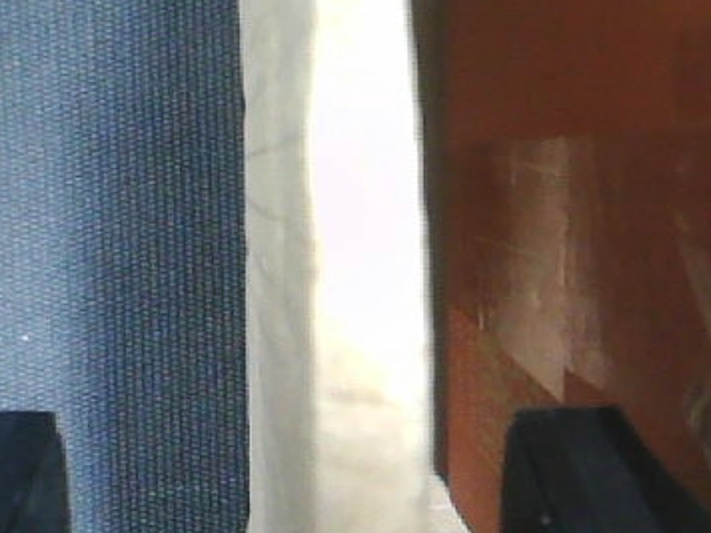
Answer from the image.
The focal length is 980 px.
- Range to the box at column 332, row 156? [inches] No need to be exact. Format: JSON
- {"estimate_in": 3}
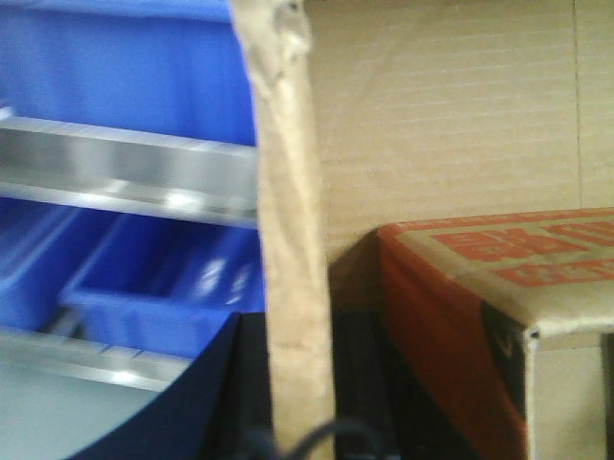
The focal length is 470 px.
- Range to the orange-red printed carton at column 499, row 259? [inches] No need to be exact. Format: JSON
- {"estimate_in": 6}
